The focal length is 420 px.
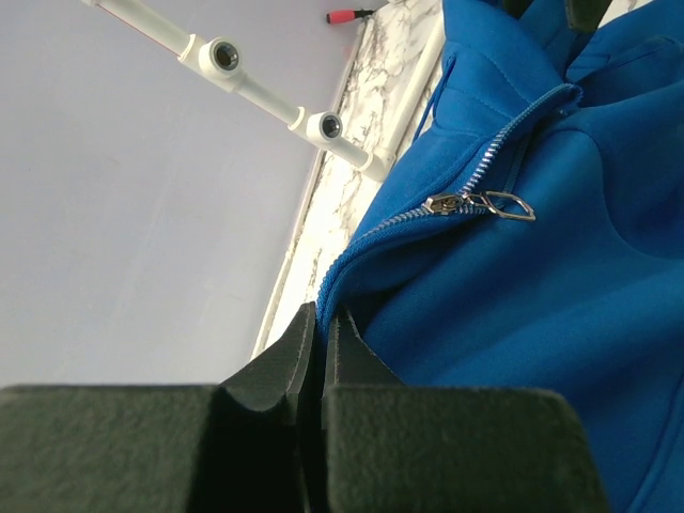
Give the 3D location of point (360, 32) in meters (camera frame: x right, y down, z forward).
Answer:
(0.032, -0.482, 0.875)

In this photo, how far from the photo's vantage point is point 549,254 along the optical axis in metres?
0.182

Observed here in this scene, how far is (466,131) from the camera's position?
19.3 centimetres

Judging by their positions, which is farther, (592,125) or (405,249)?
(592,125)

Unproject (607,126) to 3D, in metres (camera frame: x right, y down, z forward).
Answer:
(0.123, -0.064, 0.195)

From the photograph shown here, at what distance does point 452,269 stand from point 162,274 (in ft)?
1.966

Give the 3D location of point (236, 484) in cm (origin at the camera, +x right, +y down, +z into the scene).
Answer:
(-1.2, 2.5, 4.7)

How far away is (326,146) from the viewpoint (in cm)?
55.8

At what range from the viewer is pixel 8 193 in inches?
20.88

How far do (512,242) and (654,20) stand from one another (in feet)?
1.178

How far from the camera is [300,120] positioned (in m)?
0.531

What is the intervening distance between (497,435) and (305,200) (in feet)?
2.607

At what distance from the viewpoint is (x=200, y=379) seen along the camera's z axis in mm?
709

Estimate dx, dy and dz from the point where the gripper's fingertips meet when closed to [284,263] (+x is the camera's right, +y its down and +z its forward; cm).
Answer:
(-10.7, -1.6, 63.7)

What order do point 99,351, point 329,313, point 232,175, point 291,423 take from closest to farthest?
point 291,423
point 329,313
point 99,351
point 232,175

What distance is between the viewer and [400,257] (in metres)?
0.157

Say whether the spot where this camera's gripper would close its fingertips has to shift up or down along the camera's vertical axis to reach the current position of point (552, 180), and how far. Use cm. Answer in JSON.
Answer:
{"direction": "up", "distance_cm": 5.4}

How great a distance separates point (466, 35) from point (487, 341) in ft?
0.522

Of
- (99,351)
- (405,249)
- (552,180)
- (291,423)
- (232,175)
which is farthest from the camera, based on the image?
(232,175)

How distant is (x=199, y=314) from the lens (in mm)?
704

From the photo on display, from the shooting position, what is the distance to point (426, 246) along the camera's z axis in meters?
0.163

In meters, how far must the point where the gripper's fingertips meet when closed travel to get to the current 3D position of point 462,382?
0.059

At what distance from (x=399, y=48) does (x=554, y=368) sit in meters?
0.717

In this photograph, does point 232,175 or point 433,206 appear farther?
point 232,175

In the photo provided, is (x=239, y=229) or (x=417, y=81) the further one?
(x=239, y=229)

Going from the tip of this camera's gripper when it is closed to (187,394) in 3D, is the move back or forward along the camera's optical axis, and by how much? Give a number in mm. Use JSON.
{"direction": "back", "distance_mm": 115}

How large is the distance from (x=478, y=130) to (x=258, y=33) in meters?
0.700
